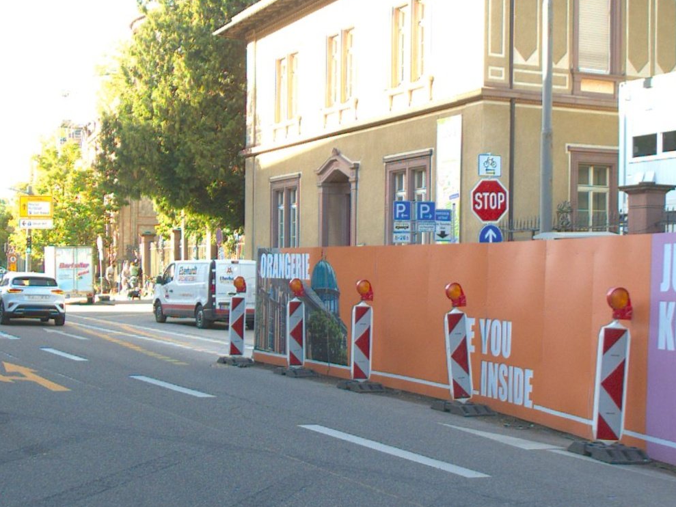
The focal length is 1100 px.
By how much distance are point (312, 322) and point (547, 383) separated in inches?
256

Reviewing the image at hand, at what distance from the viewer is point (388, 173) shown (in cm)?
3155

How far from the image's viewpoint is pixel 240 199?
145 feet

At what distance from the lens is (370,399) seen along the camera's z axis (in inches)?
559

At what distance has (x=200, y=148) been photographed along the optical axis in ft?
139

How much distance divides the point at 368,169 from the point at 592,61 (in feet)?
24.0

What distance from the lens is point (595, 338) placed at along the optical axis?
1091 centimetres

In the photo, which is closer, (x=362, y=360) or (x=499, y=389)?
(x=499, y=389)

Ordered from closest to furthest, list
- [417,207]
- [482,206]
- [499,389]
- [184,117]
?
[499,389] → [482,206] → [417,207] → [184,117]

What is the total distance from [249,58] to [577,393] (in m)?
31.8

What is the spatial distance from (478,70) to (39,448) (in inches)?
787

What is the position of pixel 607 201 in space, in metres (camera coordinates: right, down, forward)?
(7.04, -1.28, 29.01)

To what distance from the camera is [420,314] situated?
15.2 meters

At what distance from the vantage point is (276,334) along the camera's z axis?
1893 cm

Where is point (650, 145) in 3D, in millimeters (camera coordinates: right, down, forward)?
(7126, -2353, 25360)

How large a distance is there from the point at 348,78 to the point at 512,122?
856cm

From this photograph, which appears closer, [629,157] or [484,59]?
[629,157]

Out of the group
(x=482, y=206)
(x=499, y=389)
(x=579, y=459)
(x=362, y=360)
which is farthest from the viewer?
(x=482, y=206)

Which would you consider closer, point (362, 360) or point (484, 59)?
point (362, 360)

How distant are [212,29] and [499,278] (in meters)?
32.0

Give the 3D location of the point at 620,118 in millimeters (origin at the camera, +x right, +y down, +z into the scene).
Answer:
(6351, -2884, 24952)

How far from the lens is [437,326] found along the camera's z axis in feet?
48.2

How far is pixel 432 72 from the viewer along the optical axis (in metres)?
29.4
